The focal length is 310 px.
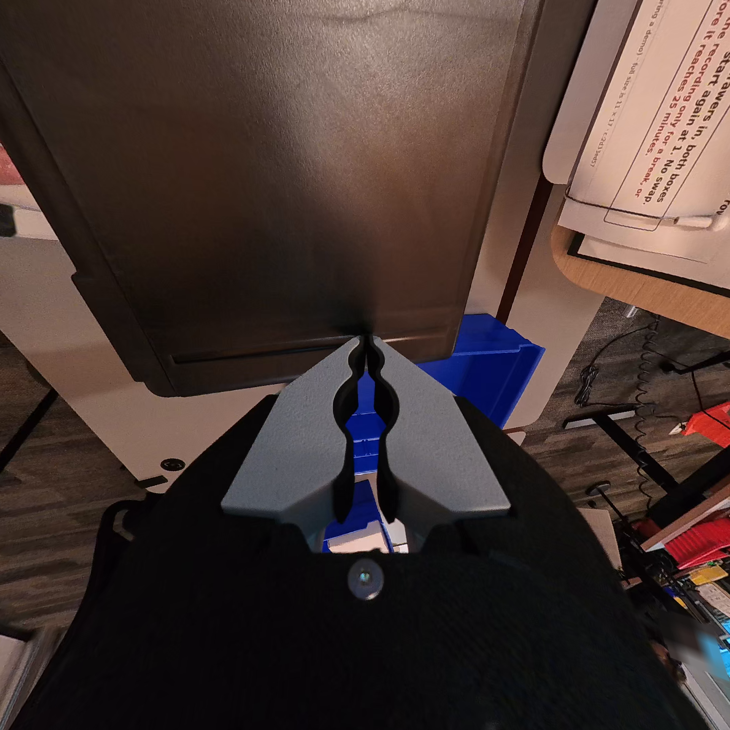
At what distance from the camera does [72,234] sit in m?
0.10

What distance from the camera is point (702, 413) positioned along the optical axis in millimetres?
2388

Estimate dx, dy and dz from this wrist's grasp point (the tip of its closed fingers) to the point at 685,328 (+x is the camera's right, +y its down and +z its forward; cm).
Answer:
(178.7, -19.0, 155.6)

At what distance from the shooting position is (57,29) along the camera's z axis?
0.07 m

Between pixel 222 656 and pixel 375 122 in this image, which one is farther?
pixel 375 122

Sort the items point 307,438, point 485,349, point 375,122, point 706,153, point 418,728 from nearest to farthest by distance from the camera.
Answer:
point 418,728
point 307,438
point 375,122
point 706,153
point 485,349

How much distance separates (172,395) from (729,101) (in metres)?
0.35

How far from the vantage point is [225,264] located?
11.7 centimetres

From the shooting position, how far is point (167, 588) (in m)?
0.05

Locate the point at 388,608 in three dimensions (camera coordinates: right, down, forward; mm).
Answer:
(4, 37, 46)

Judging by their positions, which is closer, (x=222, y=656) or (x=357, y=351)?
(x=222, y=656)

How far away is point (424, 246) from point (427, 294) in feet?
0.08

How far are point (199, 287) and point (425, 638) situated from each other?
12.7 cm

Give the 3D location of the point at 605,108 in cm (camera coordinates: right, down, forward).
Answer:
(16.1, -17.1, 20.4)

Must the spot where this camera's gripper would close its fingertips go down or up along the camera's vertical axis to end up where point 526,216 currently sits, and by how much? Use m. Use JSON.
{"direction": "up", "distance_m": 0.158}

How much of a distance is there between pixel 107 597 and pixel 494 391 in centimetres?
45.8

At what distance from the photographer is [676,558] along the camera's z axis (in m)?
1.48

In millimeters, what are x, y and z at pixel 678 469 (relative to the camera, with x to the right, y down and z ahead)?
(3260, 1091, 3189)

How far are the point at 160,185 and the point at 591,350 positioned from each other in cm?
204.6

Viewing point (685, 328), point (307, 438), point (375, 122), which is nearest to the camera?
point (307, 438)

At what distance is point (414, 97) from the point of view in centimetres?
9.8

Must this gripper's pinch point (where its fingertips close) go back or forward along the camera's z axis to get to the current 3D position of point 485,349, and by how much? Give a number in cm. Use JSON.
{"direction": "forward", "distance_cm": 19.4}

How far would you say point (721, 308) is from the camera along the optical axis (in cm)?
22.0

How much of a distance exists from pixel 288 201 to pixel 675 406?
10.539ft

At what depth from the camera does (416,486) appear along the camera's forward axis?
6.8 cm

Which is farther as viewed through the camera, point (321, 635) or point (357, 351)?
point (357, 351)

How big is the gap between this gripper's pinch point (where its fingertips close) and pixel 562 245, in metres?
0.24
